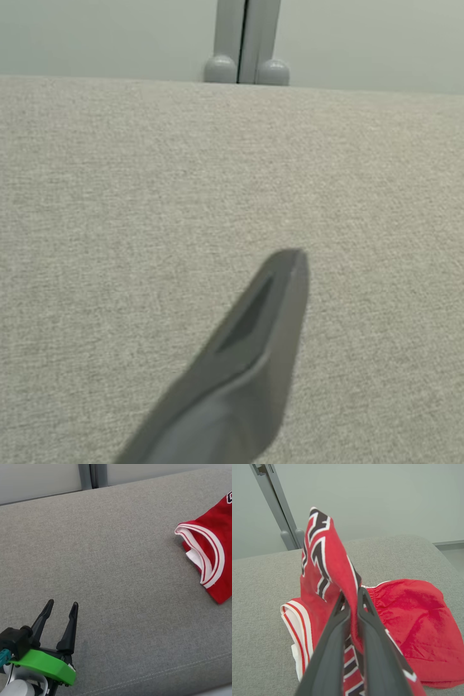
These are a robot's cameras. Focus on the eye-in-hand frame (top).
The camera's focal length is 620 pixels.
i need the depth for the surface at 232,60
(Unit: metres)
0.810 metres
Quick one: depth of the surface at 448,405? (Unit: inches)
9.1 inches
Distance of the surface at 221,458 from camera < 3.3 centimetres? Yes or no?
No
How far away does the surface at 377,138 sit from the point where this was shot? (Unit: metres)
0.402 metres
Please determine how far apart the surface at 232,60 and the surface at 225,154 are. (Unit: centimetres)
48.1 centimetres
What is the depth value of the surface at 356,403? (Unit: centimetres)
22.9 centimetres
